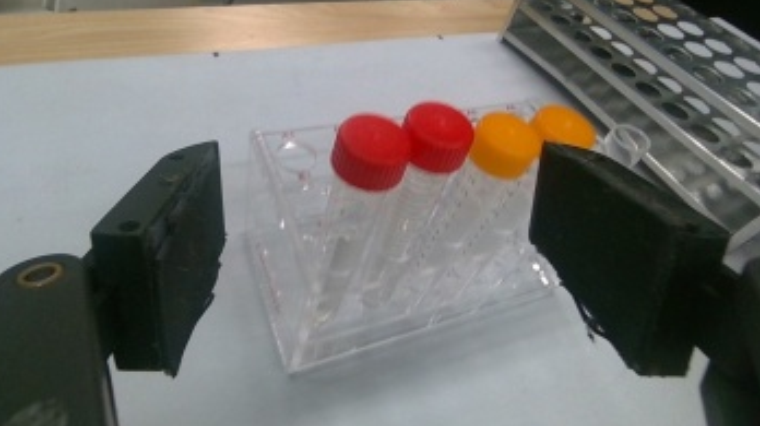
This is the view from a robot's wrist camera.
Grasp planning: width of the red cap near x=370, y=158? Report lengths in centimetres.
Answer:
The red cap near x=370, y=158 has a width of 2.0 centimetres.
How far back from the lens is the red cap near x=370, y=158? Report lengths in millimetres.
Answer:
From the lens, the red cap near x=370, y=158 is about 122 millimetres away.
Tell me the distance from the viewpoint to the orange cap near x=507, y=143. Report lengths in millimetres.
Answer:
In camera coordinates, the orange cap near x=507, y=143 has a depth of 145 millimetres.
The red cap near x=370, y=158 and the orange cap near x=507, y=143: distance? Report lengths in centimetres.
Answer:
The red cap near x=370, y=158 and the orange cap near x=507, y=143 sit about 5.0 centimetres from each other.
